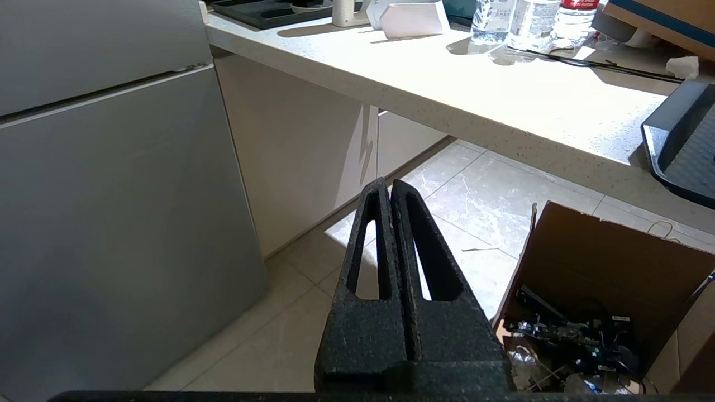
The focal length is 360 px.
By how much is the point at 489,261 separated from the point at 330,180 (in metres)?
0.616

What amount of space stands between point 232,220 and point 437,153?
110.1 cm

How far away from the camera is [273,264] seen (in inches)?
47.75

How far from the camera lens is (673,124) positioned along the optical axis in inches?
13.40

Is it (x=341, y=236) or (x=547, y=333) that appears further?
(x=341, y=236)

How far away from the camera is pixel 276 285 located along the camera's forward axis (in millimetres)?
1156

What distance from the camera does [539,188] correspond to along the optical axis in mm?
1543

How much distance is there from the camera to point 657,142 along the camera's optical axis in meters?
0.322

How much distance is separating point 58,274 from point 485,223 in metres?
1.277

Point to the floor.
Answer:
[566, 189]

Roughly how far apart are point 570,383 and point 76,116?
1.167m

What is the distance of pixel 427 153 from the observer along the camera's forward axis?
1.706m

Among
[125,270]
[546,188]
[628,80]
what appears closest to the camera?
[628,80]

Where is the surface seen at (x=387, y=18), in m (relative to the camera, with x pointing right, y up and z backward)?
(0.052, 0.316, -0.627)

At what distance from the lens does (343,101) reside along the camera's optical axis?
3.647 feet

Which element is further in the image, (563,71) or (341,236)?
(341,236)

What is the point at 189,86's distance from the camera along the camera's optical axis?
68.7 cm

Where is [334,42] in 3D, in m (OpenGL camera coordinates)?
(-0.041, 0.274, -0.625)
